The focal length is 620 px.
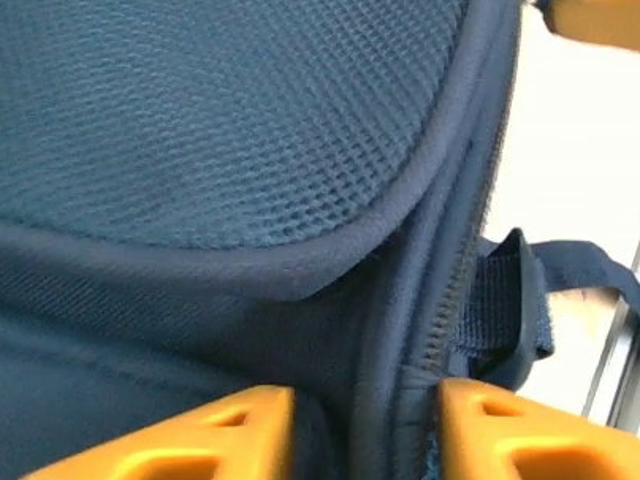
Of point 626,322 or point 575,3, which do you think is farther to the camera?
point 626,322

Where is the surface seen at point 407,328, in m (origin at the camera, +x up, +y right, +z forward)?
(-0.013, 0.013, 0.090)

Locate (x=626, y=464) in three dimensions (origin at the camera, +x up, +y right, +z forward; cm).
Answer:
(-2.4, 3.2, 6.6)

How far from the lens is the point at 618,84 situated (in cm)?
36.0

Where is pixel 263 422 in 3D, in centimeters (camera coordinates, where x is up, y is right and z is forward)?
(-2.3, -0.7, 8.0)

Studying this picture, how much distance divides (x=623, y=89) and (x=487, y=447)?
0.352m

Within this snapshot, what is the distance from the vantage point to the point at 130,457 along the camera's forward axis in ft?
0.242

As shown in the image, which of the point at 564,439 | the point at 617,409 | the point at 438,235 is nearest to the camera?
the point at 564,439

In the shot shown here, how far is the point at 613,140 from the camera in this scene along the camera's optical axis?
0.339 metres

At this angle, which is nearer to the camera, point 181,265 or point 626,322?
point 181,265

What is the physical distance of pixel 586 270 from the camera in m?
0.275

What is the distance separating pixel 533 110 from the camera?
1.063 feet

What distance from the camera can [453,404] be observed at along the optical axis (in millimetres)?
82

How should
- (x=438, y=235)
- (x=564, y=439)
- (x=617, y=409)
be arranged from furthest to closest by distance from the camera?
1. (x=617, y=409)
2. (x=438, y=235)
3. (x=564, y=439)

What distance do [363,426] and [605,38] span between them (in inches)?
3.60

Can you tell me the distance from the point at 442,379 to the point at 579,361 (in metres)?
0.209

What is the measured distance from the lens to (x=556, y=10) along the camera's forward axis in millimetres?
116

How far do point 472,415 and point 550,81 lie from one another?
304 mm

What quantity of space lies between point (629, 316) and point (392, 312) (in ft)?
0.815

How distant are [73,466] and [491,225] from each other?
24.0 centimetres

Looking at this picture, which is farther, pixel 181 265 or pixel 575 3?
pixel 575 3

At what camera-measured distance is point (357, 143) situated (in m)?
0.092

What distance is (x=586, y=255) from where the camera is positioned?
0.903 ft
